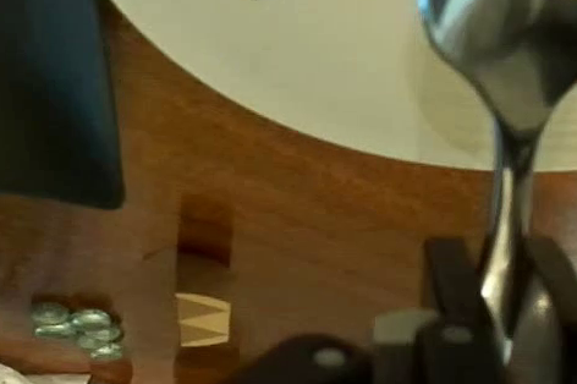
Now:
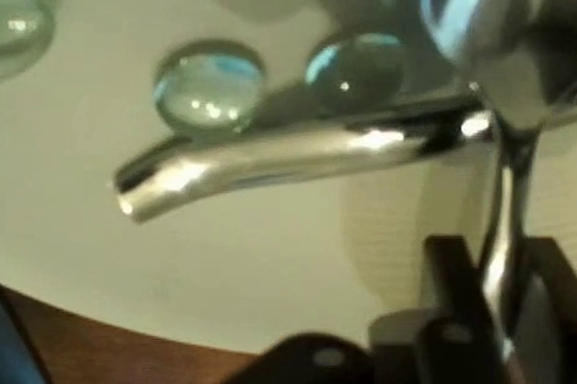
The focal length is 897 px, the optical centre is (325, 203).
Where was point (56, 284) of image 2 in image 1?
[176, 40]
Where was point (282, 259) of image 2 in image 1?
[354, 58]
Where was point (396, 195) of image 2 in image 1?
hidden
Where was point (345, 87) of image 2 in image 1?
out of view
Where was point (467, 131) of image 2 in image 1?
out of view
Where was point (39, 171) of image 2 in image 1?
out of view
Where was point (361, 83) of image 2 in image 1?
out of view
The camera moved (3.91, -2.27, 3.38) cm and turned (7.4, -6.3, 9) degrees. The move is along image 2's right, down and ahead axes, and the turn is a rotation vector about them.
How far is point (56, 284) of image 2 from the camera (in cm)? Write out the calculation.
Match in image 1: (176, 40)
Lens distortion: small
With the camera's turn undone = (176, 40) rotated by (-7.4, 6.3, -9) degrees = (263, 175)
Shift in x = 263 − 56 = 207 px
Pixels from centre = 263 − 325 = -62 px
Depth = (focal length × move right − pixels from centre × move ahead) ÷ shift = (897 × 3.91 − (-62) × 3.38) ÷ 207 = (3507.27 − (-209.56)) ÷ 207 = 3716.83 ÷ 207 = 18.0 cm
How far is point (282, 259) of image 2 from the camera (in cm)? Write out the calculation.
Match in image 1: (354, 58)
Lens distortion: small
With the camera's turn undone = (354, 58) rotated by (-7.4, 6.3, -9) degrees = (438, 164)
Shift in x = 438 − 282 = 156 px
Pixels from centre = 438 − 325 = 113 px
Depth = (focal length × move right − pixels from centre × move ahead) ÷ shift = (897 × 3.91 − 113 × 3.38) ÷ 156 = (3507.27 − 381.94) ÷ 156 = 3125.33 ÷ 156 = 20.0 cm
